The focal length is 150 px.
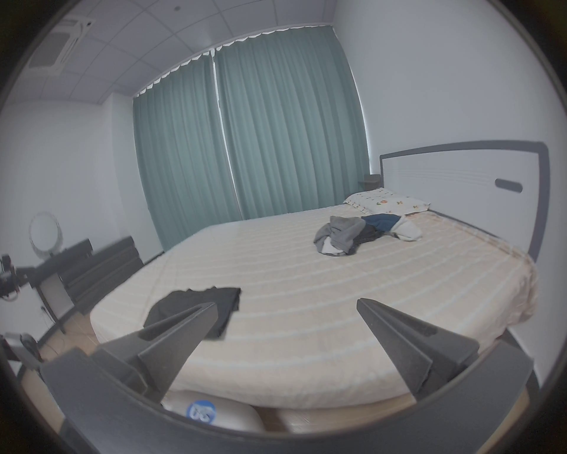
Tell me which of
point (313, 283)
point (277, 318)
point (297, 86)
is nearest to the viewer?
point (277, 318)

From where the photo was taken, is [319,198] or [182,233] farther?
[182,233]

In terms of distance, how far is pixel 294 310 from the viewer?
0.400 m

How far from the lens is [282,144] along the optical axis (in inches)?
65.40

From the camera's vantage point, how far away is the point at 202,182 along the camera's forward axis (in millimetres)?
1862

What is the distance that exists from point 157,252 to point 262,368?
2.727m

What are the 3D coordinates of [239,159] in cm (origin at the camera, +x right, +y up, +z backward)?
(-53.9, 83.1, -174.7)

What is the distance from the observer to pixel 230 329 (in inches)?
14.10

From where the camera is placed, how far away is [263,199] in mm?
1888

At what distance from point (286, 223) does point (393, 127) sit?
127.8cm

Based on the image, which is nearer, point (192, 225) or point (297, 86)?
point (297, 86)

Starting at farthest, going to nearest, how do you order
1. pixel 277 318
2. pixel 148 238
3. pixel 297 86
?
1. pixel 148 238
2. pixel 297 86
3. pixel 277 318

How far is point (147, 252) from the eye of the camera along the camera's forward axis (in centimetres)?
187.4

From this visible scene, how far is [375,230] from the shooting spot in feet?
2.270

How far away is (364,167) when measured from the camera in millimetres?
1688

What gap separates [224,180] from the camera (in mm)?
1841

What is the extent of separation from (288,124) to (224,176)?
1001 mm

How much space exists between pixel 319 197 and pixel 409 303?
1.633m

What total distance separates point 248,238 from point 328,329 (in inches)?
32.58

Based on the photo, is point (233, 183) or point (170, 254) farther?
point (233, 183)

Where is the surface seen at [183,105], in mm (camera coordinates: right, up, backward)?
(-1377, 1675, -1521)

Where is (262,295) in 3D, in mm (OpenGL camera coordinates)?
(-67, -224, -481)

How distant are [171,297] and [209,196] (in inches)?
66.44
